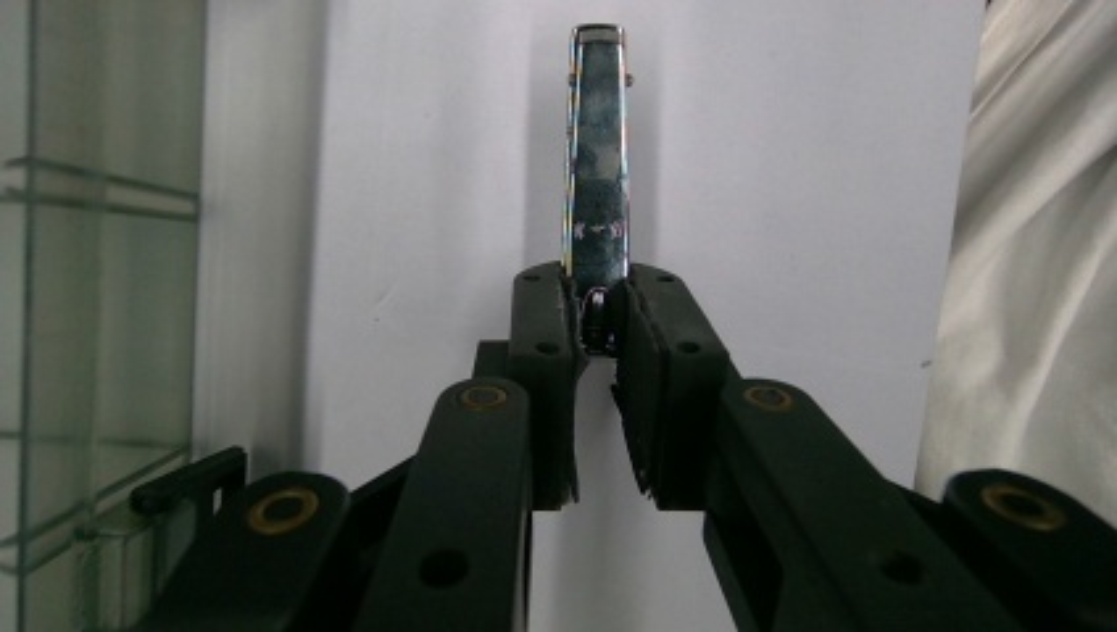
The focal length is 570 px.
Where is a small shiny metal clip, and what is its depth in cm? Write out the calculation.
Location: (594, 214)
Edges: (568, 189), (629, 189)
Span in the image = 629 - 568 = 61 px
Actual span ≈ 1.0 cm
Distance = focal length × actual span / span in the image = 570 × 1.0 / 61 = 9.3 cm
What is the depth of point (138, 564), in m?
0.089
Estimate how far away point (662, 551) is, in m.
0.125
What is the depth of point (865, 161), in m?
0.120
